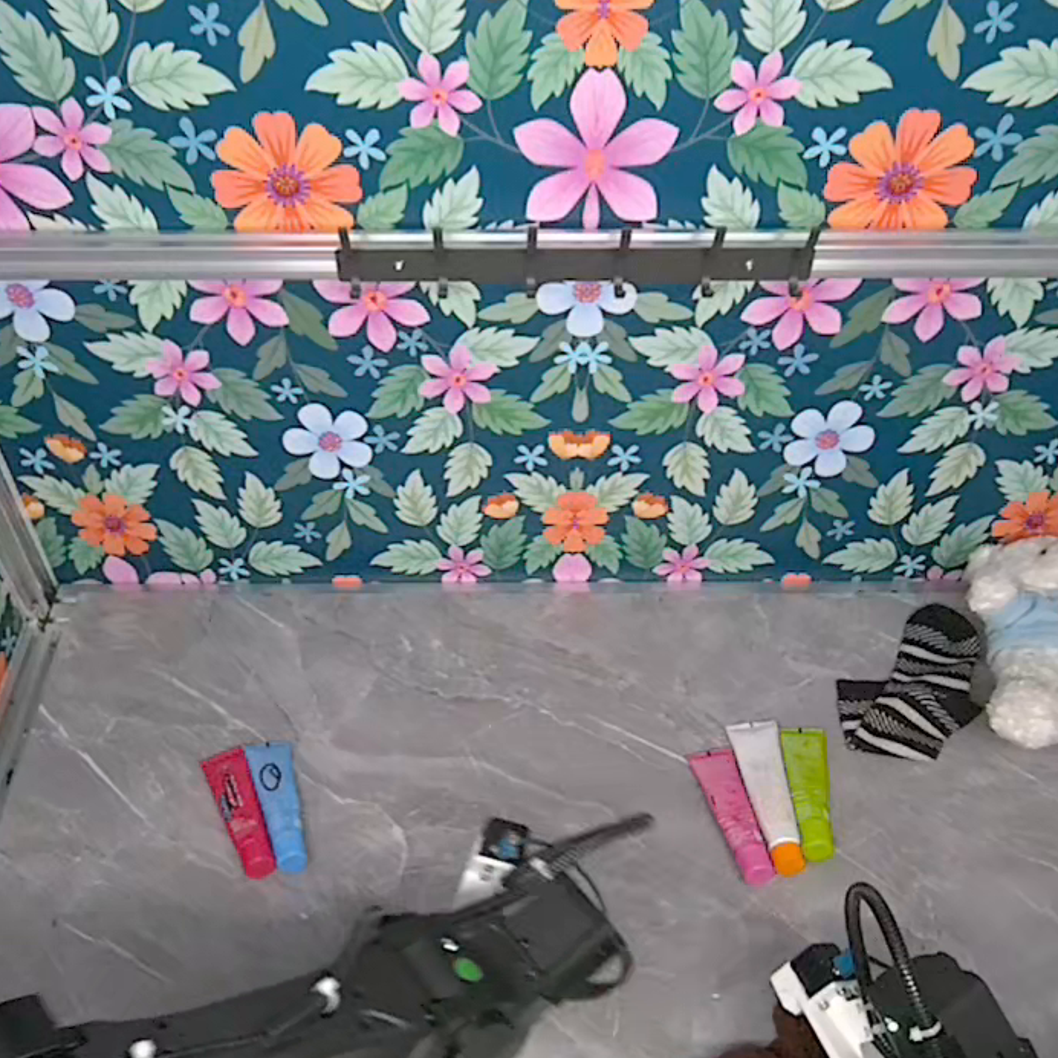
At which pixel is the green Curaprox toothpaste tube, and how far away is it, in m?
(806, 749), 1.082 m
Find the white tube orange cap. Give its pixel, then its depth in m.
(763, 760), 1.062 m
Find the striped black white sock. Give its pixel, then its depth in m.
(941, 681), 1.118 m
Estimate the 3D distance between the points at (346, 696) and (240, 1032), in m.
0.65
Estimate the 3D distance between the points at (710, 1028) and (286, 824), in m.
0.41
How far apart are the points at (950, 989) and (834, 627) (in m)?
0.62
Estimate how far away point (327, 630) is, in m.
1.19
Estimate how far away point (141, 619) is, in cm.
120.4
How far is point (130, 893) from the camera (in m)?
1.00
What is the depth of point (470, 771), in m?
1.08
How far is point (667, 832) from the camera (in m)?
1.03
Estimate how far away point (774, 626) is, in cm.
118.9
